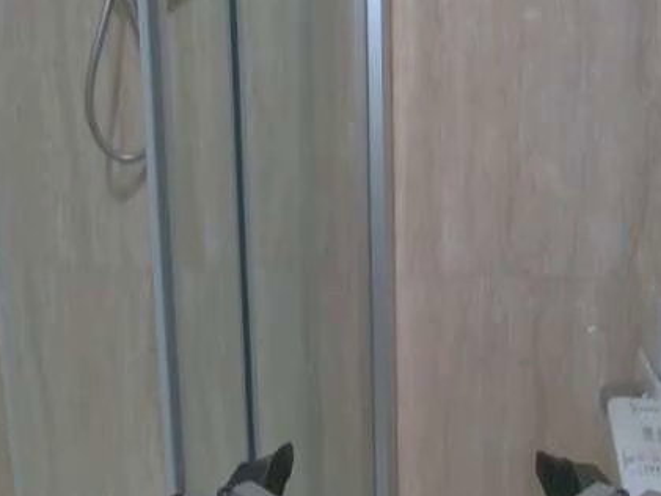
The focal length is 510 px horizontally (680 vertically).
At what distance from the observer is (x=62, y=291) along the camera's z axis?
1.015m

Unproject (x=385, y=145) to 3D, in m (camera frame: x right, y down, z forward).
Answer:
(0.080, -0.111, 0.751)

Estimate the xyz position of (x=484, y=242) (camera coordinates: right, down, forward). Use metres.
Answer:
(0.221, -0.006, 0.722)

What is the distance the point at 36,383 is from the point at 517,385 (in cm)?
88.8

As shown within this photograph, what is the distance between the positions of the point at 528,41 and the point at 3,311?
3.300ft

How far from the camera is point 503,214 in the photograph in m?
0.714

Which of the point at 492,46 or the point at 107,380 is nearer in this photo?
the point at 492,46

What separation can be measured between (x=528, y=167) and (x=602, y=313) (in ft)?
0.623

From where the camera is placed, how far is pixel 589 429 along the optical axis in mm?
696

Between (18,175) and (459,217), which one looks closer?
(459,217)

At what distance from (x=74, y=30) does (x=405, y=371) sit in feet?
2.428

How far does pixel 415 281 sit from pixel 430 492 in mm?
241

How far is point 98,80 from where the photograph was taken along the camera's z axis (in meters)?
0.971

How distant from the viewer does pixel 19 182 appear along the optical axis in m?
1.051

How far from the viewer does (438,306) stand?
0.742 metres

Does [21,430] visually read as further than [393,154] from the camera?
Yes

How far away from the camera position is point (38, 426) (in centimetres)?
101.3

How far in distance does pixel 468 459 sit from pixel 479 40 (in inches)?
18.14

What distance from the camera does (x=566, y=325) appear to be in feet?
2.285

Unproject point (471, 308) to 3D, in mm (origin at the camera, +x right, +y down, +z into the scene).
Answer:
(204, 66, 726)

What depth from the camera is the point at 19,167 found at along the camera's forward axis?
105.0 centimetres
